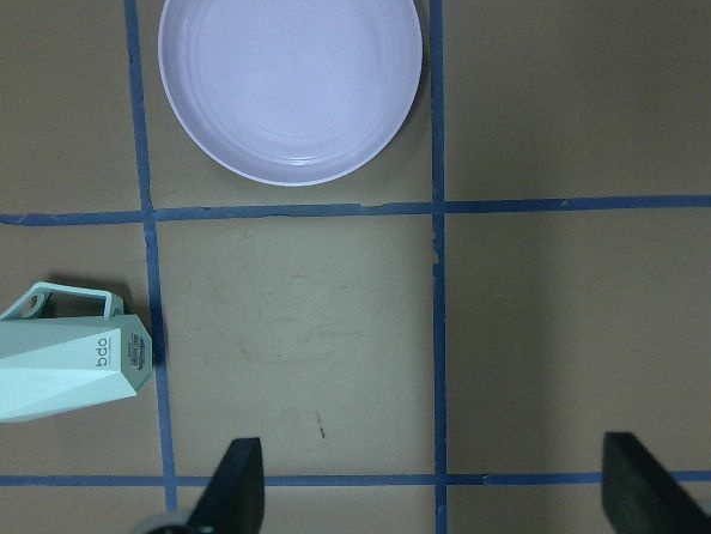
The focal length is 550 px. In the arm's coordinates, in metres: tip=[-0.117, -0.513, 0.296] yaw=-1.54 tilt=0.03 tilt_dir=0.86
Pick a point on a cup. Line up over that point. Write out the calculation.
Cup: pixel (72, 362)
Where the gripper would land: (412, 284)
Gap right in the picture ≈ -0.255 m
Gap up in the picture ≈ -0.045 m
Picture right, in the arm's axes = (cos(yaw), sin(yaw)) = (cos(-1.54), sin(-1.54)) = (0.031, -1.000)
Picture up, in the arm's axes = (-sin(yaw), cos(yaw)) = (1.000, 0.031)
Move = gap right × picture right + gap up × picture up = -0.255 × (0.031, -1.000) + (-0.045) × (1.000, 0.031) = (-0.053, 0.254) m
Target = tip + move = (-0.117, -0.513) + (-0.053, 0.254) = (-0.170, -0.259) m
Length of the move = √((-0.053)² + 0.254²) = 0.259 m
Lined up to begin with (within 0.02 m)? 0.259 ≥ 0.02, so no
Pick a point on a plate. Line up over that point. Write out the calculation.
Plate: pixel (290, 67)
Where the gripper would land: (412, 284)
Gap right in the picture ≈ -0.093 m
Gap up in the picture ≈ 0.175 m
Picture right, in the arm's axes = (cos(yaw), sin(yaw)) = (cos(-1.54), sin(-1.54)) = (0.031, -1.000)
Picture up, in the arm's axes = (-sin(yaw), cos(yaw)) = (1.000, 0.031)
Move = gap right × picture right + gap up × picture up = -0.093 × (0.031, -1.000) + 0.175 × (1.000, 0.031) = (0.172, 0.098) m
Target = tip + move = (-0.117, -0.513) + (0.172, 0.098) = (0.055, -0.415) m
Length of the move = √(0.172² + 0.098²) = 0.198 m
Lined up to begin with (within 0.02 m)? 0.198 ≥ 0.02, so no
